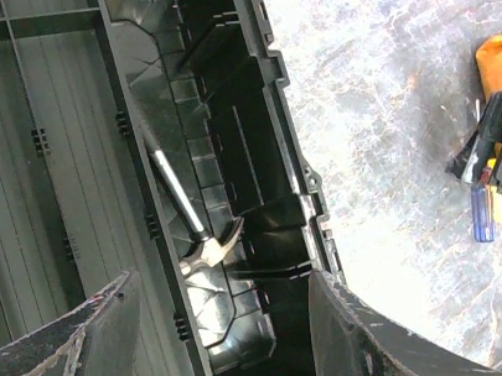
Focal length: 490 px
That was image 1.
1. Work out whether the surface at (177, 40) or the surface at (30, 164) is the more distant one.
the surface at (177, 40)
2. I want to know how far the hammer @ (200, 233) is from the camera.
approx. 45.0 cm
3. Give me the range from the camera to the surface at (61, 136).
approx. 30.3 cm
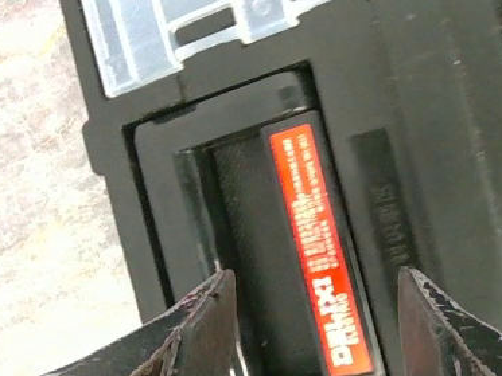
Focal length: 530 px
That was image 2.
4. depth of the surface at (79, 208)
approx. 42.7 cm
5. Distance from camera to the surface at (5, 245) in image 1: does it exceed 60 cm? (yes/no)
no
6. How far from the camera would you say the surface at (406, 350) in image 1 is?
approx. 8.6 cm
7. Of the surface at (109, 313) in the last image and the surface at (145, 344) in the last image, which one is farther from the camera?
the surface at (109, 313) in the last image
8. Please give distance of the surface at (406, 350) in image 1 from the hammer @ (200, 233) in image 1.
approx. 37.2 cm
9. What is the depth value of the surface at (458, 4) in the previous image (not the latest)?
approx. 68.9 cm
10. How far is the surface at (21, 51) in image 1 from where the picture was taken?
approx. 30.2 cm
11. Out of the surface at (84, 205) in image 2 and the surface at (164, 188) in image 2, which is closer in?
the surface at (164, 188) in image 2
